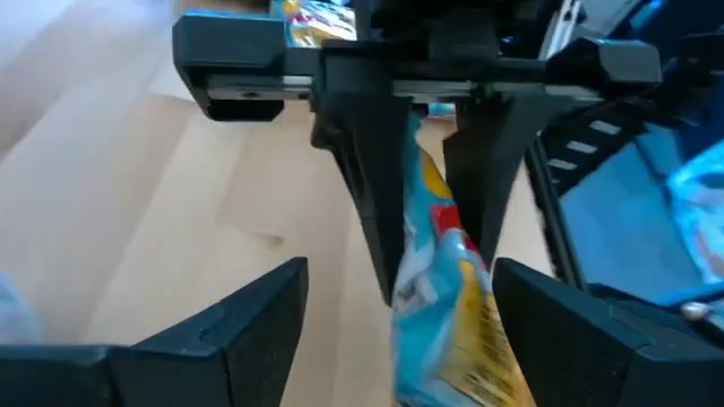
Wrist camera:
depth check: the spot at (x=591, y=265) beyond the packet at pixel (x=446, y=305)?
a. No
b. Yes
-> b.
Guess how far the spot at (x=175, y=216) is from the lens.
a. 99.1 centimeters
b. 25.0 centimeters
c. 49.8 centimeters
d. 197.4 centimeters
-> b.
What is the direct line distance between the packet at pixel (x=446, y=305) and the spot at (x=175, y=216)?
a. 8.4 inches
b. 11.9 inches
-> a.
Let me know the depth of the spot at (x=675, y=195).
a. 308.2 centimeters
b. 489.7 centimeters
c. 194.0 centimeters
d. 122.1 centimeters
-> c.
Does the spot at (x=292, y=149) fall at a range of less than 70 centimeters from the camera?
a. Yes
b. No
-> a.
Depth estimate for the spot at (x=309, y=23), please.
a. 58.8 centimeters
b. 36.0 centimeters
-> b.
